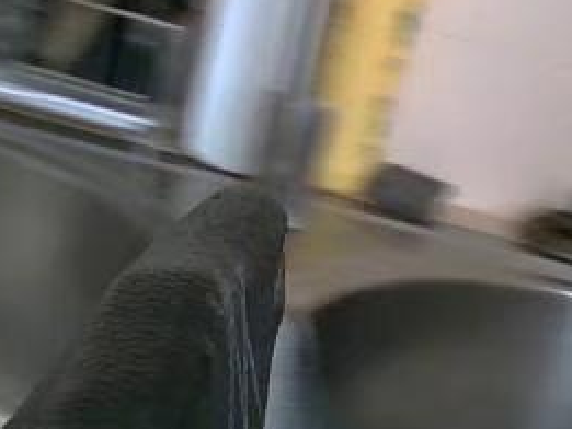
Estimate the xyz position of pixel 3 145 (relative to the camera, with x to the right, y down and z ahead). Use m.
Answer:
(-0.157, -0.040, 0.520)

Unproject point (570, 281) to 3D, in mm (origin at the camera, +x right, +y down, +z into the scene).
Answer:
(173, 41, 528)

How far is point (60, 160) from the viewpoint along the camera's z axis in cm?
51.9

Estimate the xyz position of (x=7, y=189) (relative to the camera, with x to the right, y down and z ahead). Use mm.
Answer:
(-153, -15, 515)

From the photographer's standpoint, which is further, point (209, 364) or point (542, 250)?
point (542, 250)

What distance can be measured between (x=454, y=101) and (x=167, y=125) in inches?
7.34

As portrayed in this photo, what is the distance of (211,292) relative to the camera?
73 millimetres

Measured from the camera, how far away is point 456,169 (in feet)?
1.954

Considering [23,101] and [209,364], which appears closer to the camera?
[209,364]

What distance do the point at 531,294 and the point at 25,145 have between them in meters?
0.303

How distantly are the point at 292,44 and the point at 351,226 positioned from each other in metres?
0.121

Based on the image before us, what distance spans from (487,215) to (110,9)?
27.8 cm

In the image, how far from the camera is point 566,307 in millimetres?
514

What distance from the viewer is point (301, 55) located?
0.470 meters

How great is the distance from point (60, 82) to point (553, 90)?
0.310m

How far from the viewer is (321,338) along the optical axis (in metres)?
0.434

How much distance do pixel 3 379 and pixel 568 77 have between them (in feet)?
1.286

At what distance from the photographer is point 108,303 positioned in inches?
2.90

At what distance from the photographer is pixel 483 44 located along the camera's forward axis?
564 millimetres

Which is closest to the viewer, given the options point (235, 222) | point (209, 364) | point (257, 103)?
point (209, 364)

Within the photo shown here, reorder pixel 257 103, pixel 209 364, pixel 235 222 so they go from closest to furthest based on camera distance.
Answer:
1. pixel 209 364
2. pixel 235 222
3. pixel 257 103

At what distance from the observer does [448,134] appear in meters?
0.587
